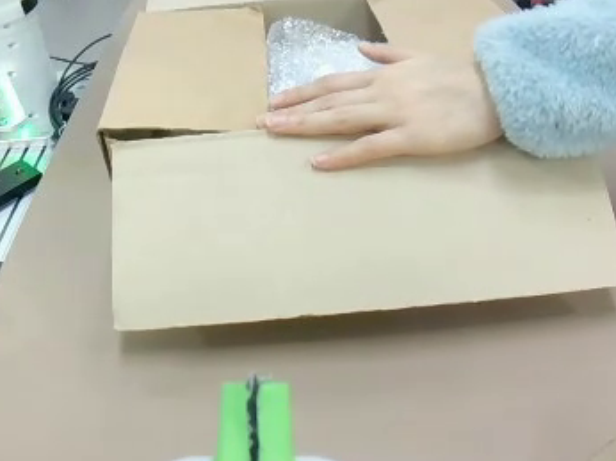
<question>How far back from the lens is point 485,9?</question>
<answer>581 millimeters</answer>
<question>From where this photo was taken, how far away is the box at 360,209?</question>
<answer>390 millimeters</answer>
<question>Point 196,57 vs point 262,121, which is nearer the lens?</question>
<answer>point 262,121</answer>
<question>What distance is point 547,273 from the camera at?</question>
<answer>383 millimeters</answer>
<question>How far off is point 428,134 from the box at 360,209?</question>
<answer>65 millimeters</answer>
